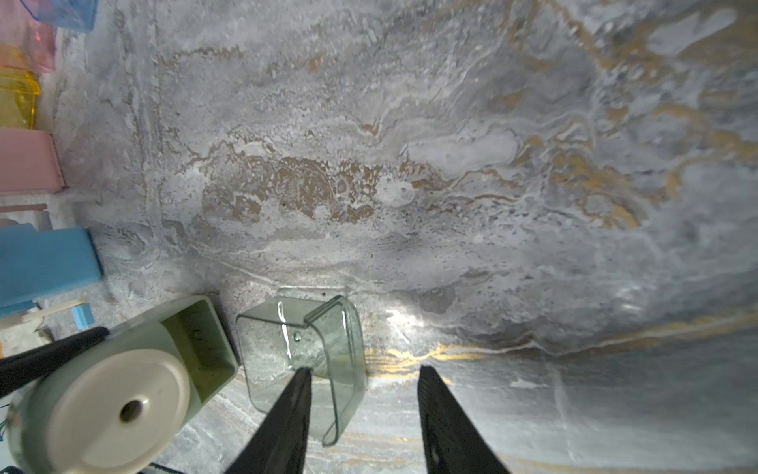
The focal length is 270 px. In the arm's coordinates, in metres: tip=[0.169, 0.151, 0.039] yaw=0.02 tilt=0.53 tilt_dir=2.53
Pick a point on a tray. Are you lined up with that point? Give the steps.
Tray: pixel (286, 340)
Where the gripper would land: (400, 336)
Gap right in the picture ≈ -0.070 m
Gap up in the picture ≈ -0.020 m
Picture right, in the arm's axes = (cos(yaw), sin(yaw)) = (cos(0.02), sin(0.02)) = (1.000, 0.020)
Picture up, in the arm's axes = (-sin(yaw), cos(yaw)) = (-0.020, 1.000)
Move = gap right × picture right + gap up × picture up = -0.070 × (1.000, 0.020) + (-0.020) × (-0.020, 1.000) = (-0.070, -0.021) m
Target = tip + move = (0.169, 0.151) + (-0.070, -0.021) = (0.099, 0.130) m
Length of the move = √((-0.070)² + (-0.021)²) = 0.073 m
Lined up (within 0.02 m)? 0.073 ≥ 0.02, so no
